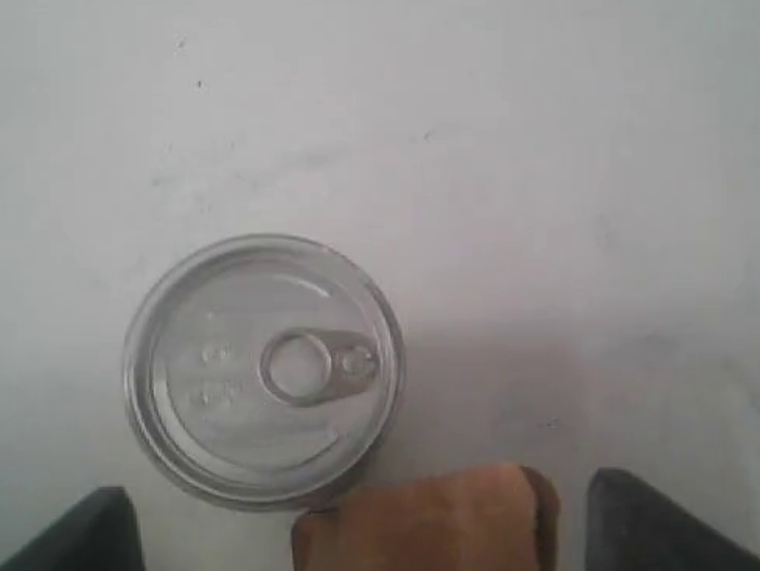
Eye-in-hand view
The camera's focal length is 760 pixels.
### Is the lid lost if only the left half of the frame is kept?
no

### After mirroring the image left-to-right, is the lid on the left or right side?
right

